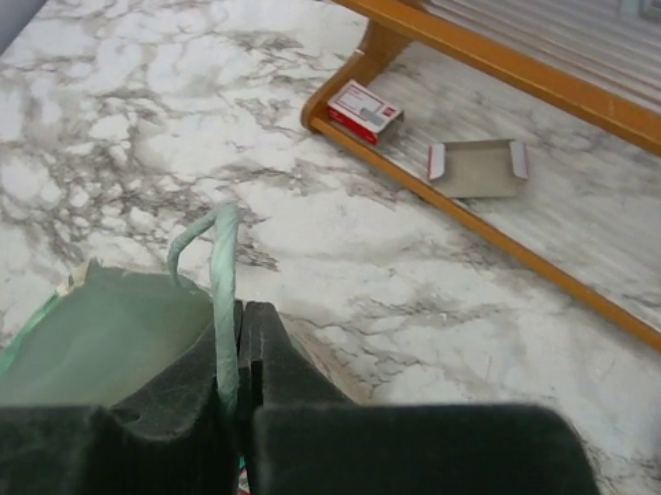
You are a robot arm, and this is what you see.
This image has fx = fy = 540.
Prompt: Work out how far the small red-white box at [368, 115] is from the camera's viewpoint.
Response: Maybe 20.2 inches.

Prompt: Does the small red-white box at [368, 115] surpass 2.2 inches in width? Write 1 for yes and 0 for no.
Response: 0

